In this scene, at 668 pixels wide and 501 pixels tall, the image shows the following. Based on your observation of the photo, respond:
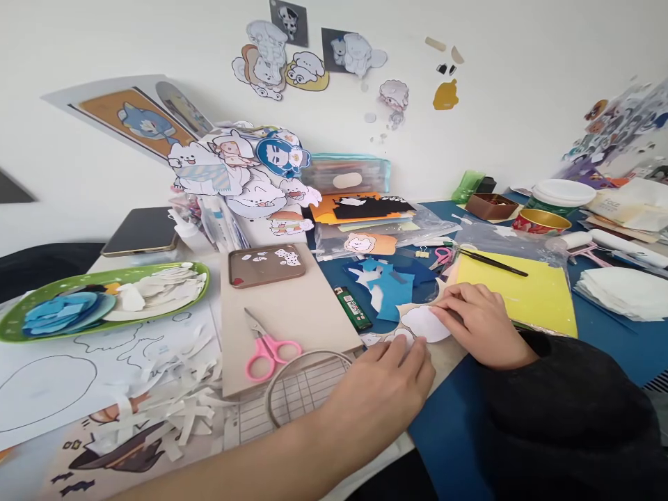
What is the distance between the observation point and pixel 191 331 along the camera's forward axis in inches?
11.50

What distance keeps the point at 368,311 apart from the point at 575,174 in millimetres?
1233

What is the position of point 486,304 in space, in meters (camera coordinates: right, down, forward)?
(0.173, 0.083, 0.228)

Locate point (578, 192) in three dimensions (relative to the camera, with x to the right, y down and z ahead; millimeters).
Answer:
(608, -194, 449)

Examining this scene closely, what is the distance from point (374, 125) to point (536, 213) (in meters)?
0.49

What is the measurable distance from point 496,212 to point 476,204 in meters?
0.06

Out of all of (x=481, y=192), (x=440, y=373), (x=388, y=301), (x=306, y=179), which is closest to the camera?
(x=440, y=373)

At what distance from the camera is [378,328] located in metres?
0.28

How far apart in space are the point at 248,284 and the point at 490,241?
47.3 centimetres

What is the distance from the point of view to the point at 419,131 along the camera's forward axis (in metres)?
0.48

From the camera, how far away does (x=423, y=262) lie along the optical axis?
1.268 feet

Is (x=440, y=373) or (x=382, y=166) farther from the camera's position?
(x=382, y=166)

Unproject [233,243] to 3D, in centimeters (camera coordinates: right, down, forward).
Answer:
(-16.2, -1.6, 40.1)

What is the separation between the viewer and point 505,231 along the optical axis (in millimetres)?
435

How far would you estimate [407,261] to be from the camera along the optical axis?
15.27 inches

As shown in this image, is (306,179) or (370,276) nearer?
(370,276)

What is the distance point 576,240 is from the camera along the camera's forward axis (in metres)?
0.40

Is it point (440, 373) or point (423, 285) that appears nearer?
point (440, 373)

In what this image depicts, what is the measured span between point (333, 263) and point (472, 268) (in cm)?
22.8

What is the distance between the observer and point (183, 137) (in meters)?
0.31

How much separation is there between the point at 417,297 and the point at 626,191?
67.5cm

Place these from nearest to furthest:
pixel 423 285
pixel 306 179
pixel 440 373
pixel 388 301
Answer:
1. pixel 440 373
2. pixel 388 301
3. pixel 423 285
4. pixel 306 179

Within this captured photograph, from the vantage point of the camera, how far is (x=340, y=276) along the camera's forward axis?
0.35m
